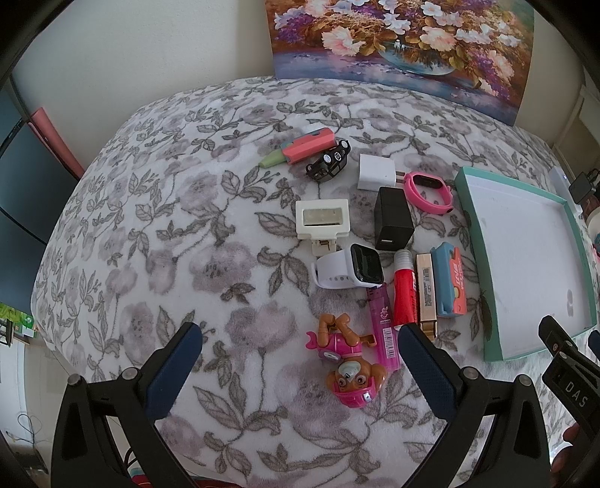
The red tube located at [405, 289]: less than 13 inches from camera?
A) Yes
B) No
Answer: A) Yes
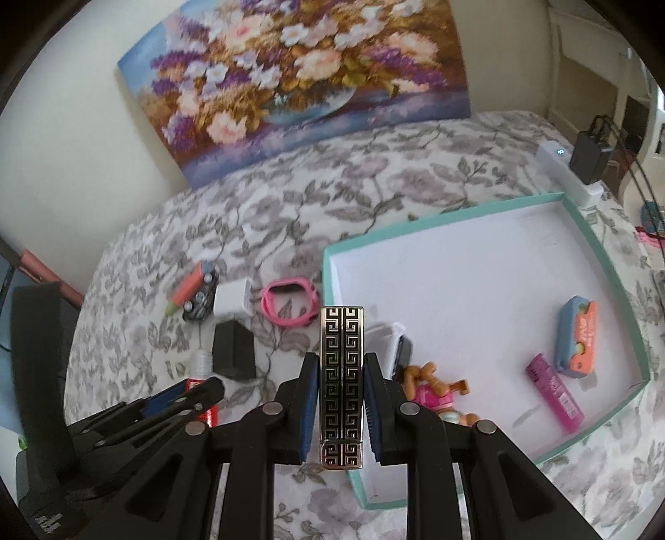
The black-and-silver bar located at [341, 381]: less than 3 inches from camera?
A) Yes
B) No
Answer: B) No
